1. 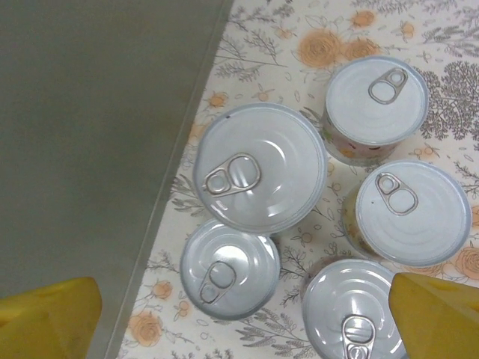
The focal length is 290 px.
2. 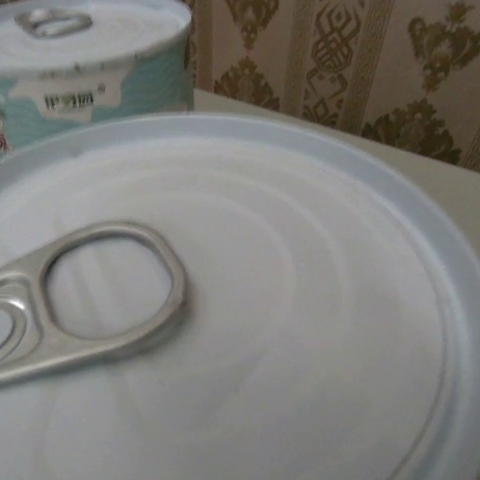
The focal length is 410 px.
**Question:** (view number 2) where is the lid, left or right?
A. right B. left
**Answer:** B.

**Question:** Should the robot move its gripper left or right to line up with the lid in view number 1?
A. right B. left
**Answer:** A.

